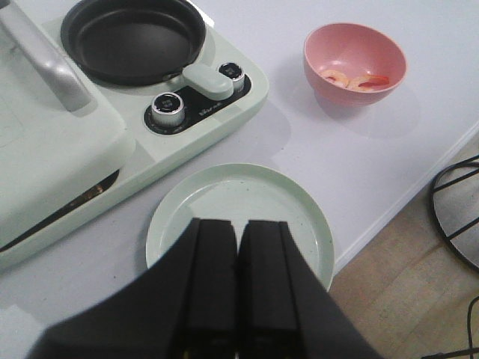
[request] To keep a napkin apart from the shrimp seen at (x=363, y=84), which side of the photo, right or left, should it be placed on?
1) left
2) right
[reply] 1
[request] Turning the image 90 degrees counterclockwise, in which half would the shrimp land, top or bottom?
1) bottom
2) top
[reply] 2
